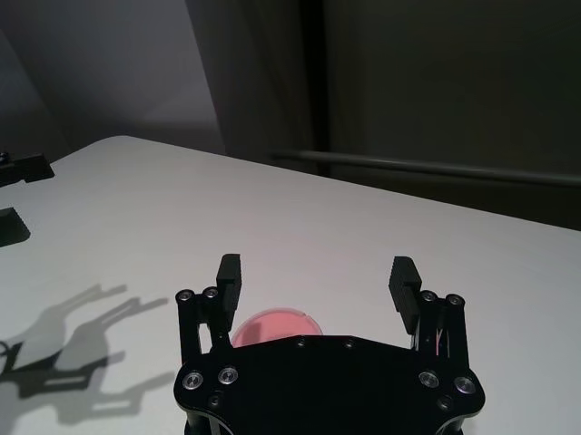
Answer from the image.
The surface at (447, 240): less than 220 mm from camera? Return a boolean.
false

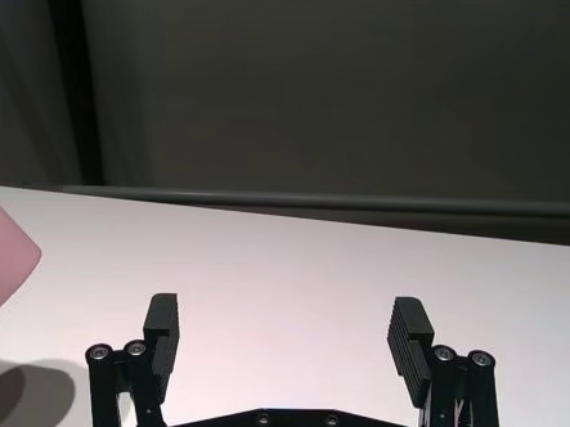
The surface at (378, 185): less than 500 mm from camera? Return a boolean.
false

